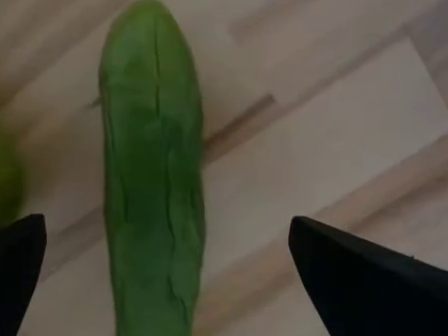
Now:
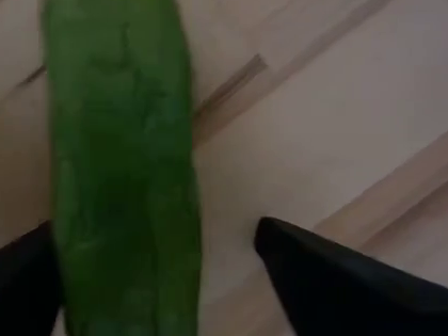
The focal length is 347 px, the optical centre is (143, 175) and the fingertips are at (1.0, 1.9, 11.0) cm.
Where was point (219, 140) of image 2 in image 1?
[234, 155]
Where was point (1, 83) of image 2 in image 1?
[74, 103]
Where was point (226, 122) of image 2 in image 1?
[241, 141]
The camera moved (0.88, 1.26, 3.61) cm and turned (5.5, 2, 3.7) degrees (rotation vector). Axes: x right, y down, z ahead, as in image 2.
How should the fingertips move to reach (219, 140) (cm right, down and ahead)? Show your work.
Match in image 1: (234, 155)
Lens distortion: small
With the camera's turn undone = (234, 155) rotated by (-5.5, -2, -3.7) degrees = (221, 183)
Parallax in y = 183 − 140 = 43 px
Pixels from centre = 183 − 175 = 8 px
Depth = (focal length × move down − pixels from centre × move ahead) / parallax = (347 × 1.26 − 8 × 3.61) / 43 = (437.22 − 28.88) / 43 = 408.34 / 43 = 9.5 cm
Right of the camera = (x − centre x) × depth / focal length = (219 − 143) × 9.5 / 347 = 2.1 cm
Down from the camera = (y − centre y) × depth / focal length = (140 − 175) × 9.5 / 347 = -1.0 cm
From the fingertips = (right, down, depth) − fingertips = (2.1, -1.0, 9.5) − (1.0, 1.9, 11.0) = (1.1, -2.9, -1.5) cm
Between the fingers? no
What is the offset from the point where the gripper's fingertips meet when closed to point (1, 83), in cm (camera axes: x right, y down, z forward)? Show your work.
Match in image 1: (74, 103)
Lens distortion: small
With the camera's turn undone = (74, 103) rotated by (-5.5, -2, -3.7) degrees = (59, 142)
Parallax in y = 142 − 83 = 59 px
Pixels from centre = 142 − 175 = -33 px
Depth = (focal length × move down − pixels from centre × move ahead) / parallax = (347 × 1.26 − (-33) × 3.61) / 59 = (437.22 − (-119.13)) / 59 = 556.35 / 59 = 9.4 cm
Right of the camera = (x − centre x) × depth / focal length = (1 − 143) × 9.4 / 347 = -3.8 cm
Down from the camera = (y − centre y) × depth / focal length = (83 − 175) × 9.4 / 347 = -2.5 cm
From the fingertips = (right, down, depth) − fingertips = (-3.8, -2.5, 9.4) − (1.0, 1.9, 11.0) = (-4.8, -4.4, -1.6) cm
Between the fingers? no
